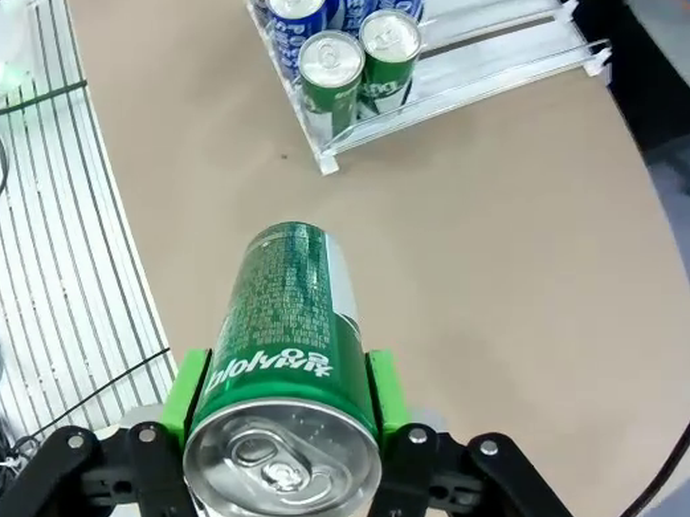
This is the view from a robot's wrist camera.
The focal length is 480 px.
Give me the range from the camera to the rack at (x=498, y=32). Round it. -> Close to 48 cm.
Let's figure out how wide the green can at (x=330, y=53) is. Round it. -> It's about 4 cm across.
How far from the camera would you say the green can at (x=330, y=53) is? Round it. -> Around 36 cm.
